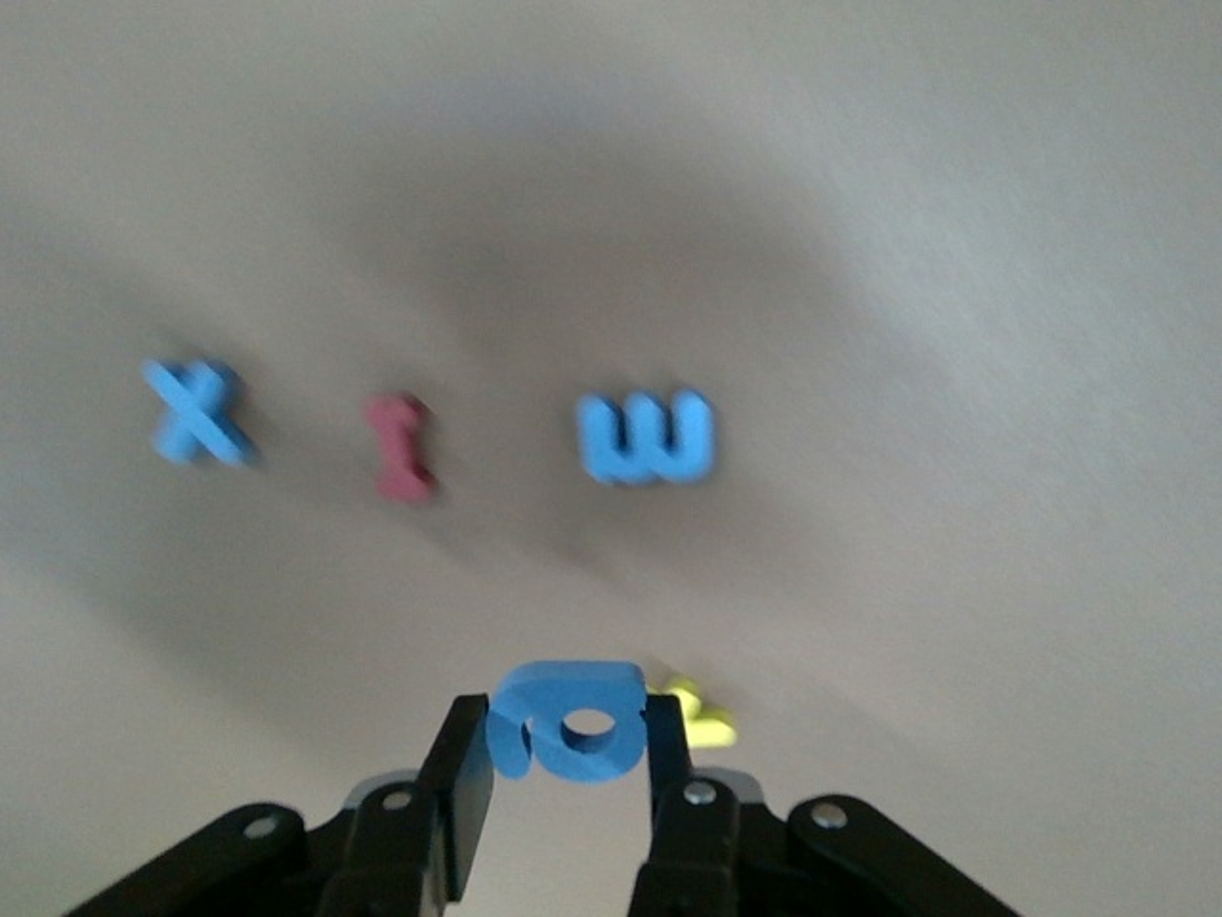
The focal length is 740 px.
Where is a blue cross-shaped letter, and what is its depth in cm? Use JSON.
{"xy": [197, 390], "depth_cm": 22.6}
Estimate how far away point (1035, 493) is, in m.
0.199
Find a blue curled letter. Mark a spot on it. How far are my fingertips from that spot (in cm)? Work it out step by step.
Where the fingertips would meet: pixel (567, 730), depth ≈ 16.4 cm
Blue curled letter: pixel (541, 692), depth ≈ 15.3 cm
Forward = object depth − fingertip depth = 15.3 − 16.4 = -1.1 cm
Right of the fingertips ≈ -0.5 cm
Down from the fingertips ≈ -1.2 cm
Total distance = √(forward² + right² + down²) = √((-1.1)² + (-0.5)² + (-1.2)²) = 1.7 cm
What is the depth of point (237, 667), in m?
0.261
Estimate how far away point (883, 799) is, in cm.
23.2
